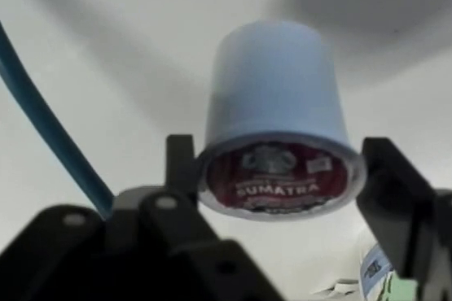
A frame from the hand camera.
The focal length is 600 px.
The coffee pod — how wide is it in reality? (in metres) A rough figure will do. 0.04 m.
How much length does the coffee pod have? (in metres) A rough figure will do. 0.06 m.
